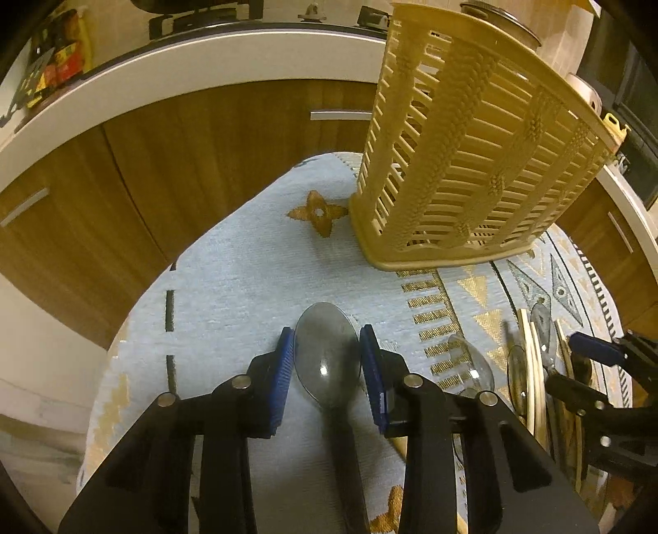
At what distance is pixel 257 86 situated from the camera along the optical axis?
18.7 cm

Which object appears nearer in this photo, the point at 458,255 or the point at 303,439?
the point at 303,439

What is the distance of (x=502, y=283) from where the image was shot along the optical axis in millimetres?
165

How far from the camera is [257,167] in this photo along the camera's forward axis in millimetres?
277

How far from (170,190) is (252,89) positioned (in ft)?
0.515

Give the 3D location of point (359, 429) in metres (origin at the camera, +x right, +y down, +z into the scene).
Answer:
(0.015, 0.079, 0.109)

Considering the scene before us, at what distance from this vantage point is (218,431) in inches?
2.14

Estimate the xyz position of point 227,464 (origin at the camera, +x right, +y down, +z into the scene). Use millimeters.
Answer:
(-24, 46, 44)

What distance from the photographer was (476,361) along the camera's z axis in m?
0.132

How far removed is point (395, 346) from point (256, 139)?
0.812ft

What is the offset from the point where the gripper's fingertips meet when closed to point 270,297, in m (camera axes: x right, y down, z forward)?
(-0.032, -0.020, 0.010)

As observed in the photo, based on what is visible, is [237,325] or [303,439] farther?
[237,325]

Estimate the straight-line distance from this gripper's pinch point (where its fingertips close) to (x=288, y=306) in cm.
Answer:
2.8

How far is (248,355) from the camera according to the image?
0.401ft

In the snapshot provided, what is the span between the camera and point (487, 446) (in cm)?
4.6

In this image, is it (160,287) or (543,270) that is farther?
(543,270)

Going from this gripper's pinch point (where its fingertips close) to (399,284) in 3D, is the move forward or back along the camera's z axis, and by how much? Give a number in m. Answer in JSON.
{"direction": "forward", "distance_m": 0.024}

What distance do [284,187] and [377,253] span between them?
0.093 metres

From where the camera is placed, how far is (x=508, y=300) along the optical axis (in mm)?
157

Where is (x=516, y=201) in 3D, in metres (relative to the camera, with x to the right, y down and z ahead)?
(0.110, -0.041, 0.114)

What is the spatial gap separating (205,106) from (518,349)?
1.116ft

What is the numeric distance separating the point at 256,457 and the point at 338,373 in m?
0.061

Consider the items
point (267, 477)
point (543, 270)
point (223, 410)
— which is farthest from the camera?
point (543, 270)

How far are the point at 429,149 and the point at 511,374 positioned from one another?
0.493 ft

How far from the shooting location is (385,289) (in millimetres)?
151

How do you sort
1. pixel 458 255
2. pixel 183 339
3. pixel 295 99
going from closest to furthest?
pixel 183 339, pixel 458 255, pixel 295 99

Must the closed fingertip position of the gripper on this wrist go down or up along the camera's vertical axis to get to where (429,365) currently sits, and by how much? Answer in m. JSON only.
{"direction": "down", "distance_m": 0.018}
